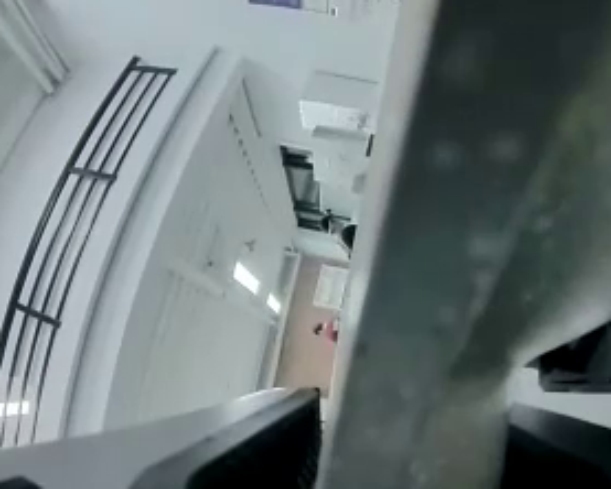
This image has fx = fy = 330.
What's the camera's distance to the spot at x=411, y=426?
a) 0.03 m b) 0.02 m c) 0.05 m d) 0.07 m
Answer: d
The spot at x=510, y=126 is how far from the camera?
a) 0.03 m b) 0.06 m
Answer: b
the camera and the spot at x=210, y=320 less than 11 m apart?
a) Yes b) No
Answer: a
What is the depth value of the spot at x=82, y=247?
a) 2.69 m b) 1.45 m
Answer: a
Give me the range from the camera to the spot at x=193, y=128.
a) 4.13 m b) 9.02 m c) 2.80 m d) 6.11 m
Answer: c
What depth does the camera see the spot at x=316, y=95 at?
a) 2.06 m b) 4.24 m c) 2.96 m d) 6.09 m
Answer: c
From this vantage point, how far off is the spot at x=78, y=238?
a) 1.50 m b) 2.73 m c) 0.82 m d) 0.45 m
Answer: b
